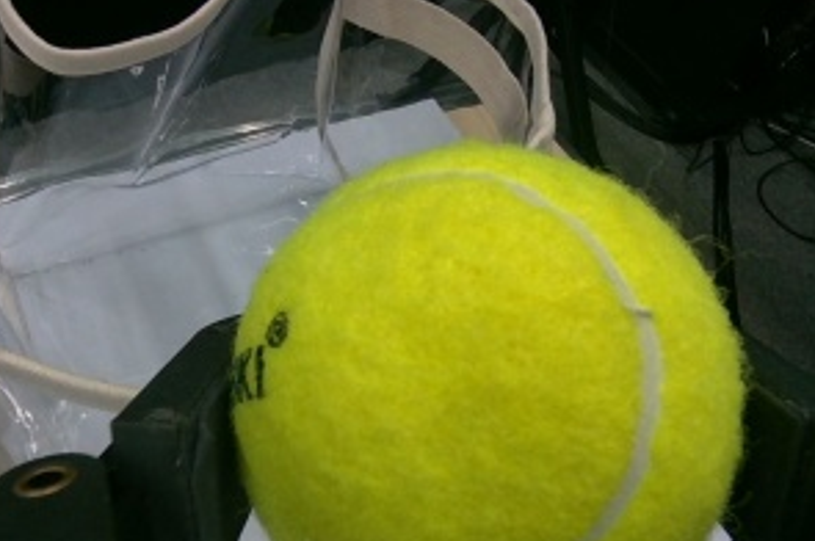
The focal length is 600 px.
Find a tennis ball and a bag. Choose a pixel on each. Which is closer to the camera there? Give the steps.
Tennis ball: at (487, 365), depth ≈ 6.0 cm
Bag: at (225, 139), depth ≈ 45.0 cm
Comparison: 6.0 < 45.0
Answer: tennis ball
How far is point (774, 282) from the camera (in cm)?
136.6
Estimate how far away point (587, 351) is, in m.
0.06
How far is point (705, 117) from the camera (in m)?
1.53
